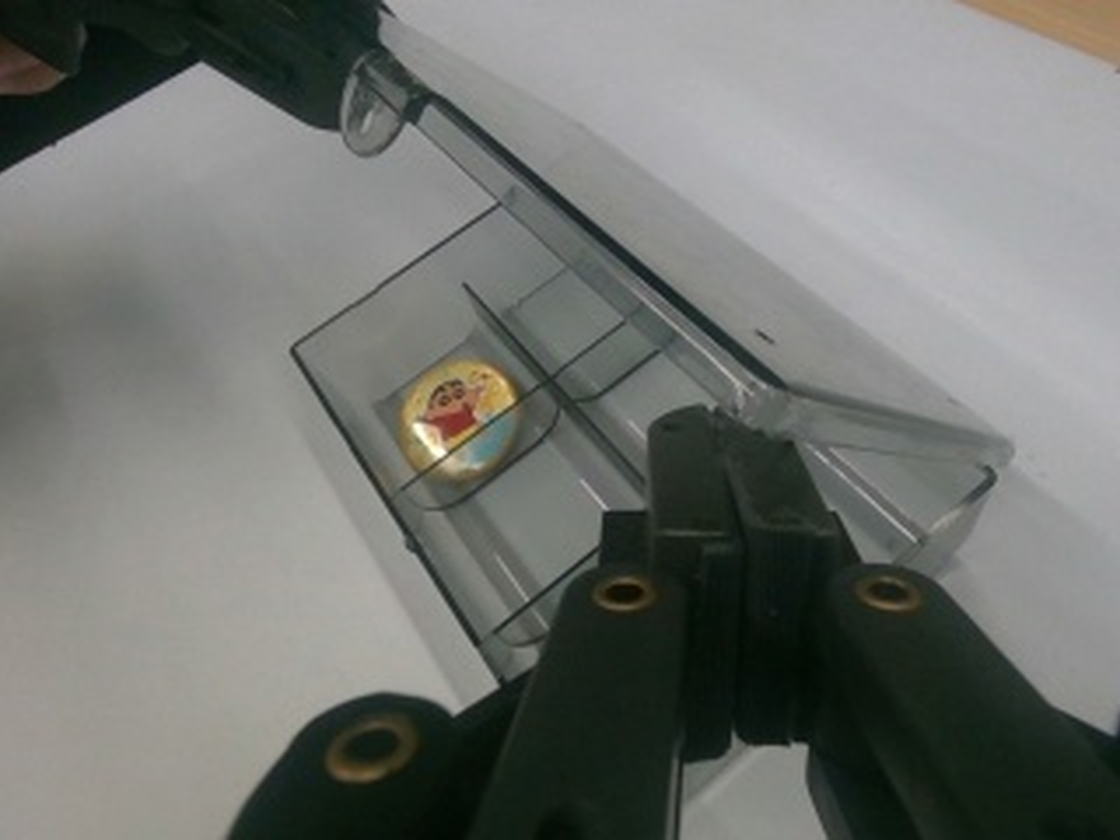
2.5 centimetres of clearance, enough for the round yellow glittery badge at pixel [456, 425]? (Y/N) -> N
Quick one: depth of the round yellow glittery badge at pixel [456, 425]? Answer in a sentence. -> In camera coordinates, the round yellow glittery badge at pixel [456, 425] has a depth of 26.3 centimetres.
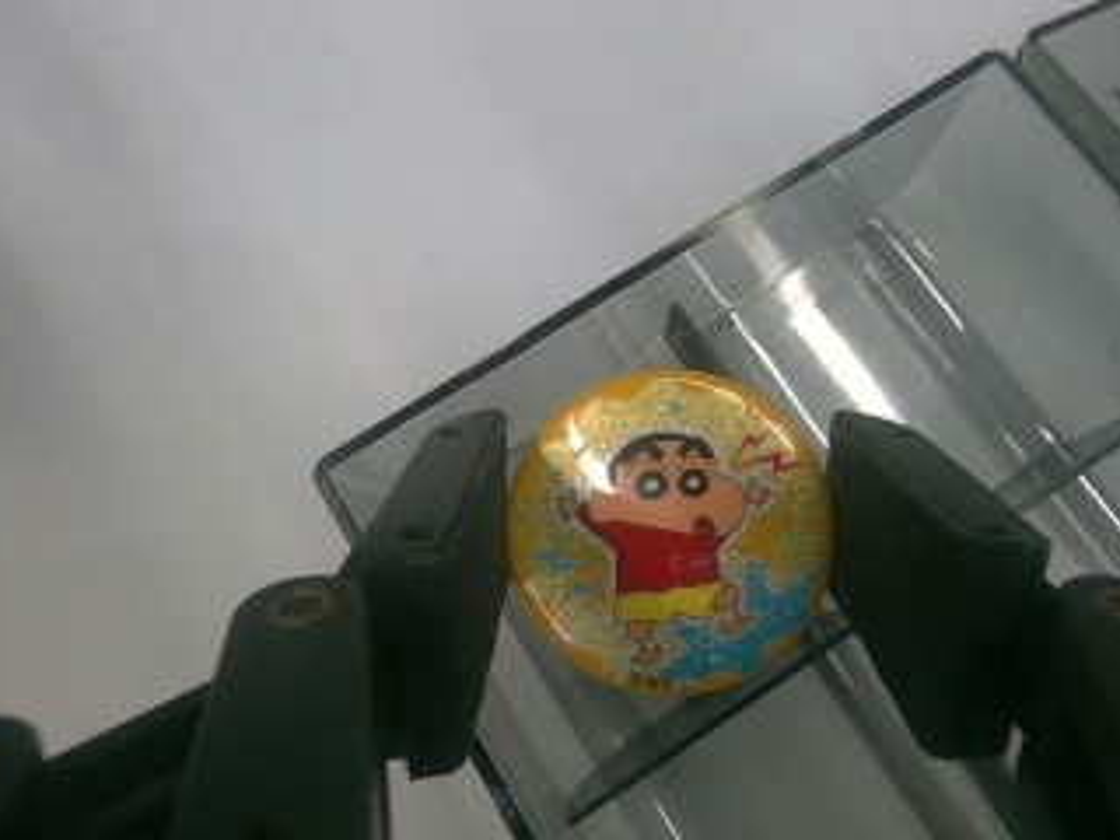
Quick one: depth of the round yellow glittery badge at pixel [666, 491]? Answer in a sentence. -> In camera coordinates, the round yellow glittery badge at pixel [666, 491] has a depth of 8.5 centimetres.
